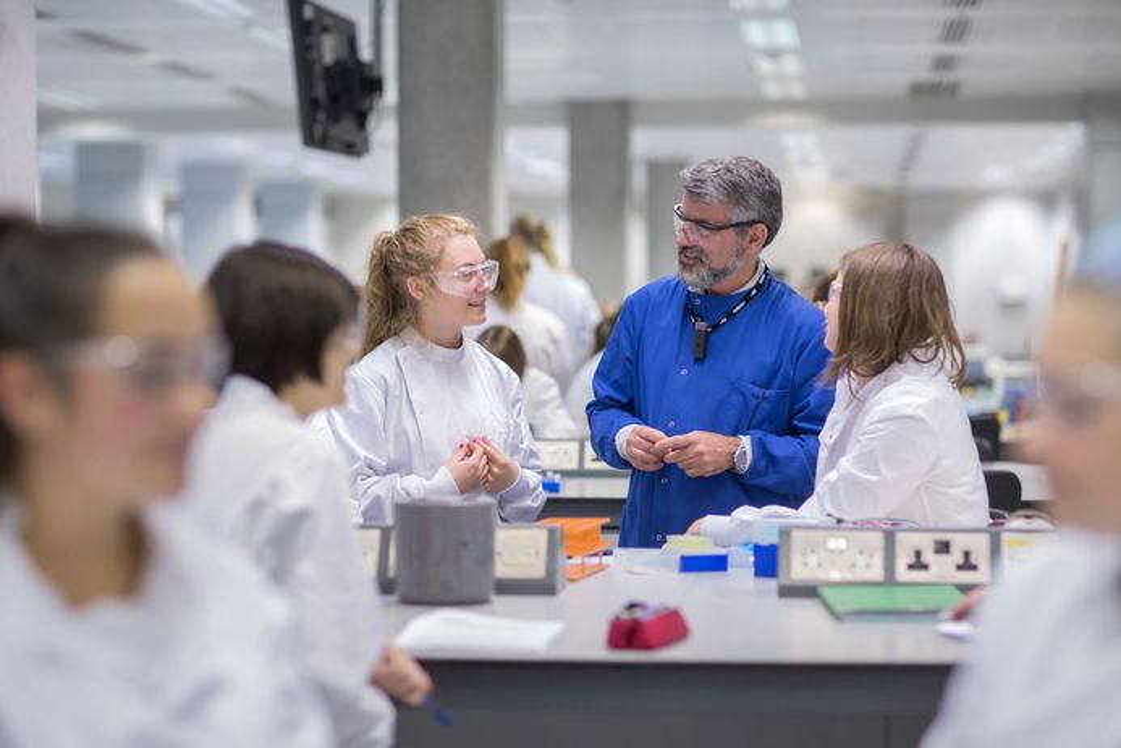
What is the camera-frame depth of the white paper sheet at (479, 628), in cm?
266.4
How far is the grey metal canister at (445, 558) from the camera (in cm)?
292.2
